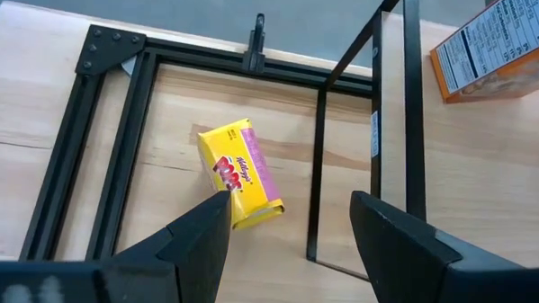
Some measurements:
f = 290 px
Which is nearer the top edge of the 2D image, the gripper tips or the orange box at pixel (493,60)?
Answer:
the orange box at pixel (493,60)
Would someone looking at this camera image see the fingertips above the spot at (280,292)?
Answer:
yes
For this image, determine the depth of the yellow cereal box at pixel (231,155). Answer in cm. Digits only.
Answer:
20.7
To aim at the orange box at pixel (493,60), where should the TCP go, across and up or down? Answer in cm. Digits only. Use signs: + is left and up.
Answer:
-12.4, +4.9
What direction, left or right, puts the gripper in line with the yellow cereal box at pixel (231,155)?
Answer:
left
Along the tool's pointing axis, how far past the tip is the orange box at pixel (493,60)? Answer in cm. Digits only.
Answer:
8.4
